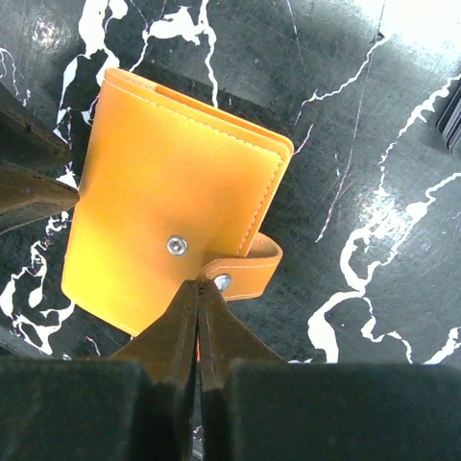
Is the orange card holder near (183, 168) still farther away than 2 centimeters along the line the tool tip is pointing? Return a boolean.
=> true
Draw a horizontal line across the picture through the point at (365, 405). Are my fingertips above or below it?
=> above
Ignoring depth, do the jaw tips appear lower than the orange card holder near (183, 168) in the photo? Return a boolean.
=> true
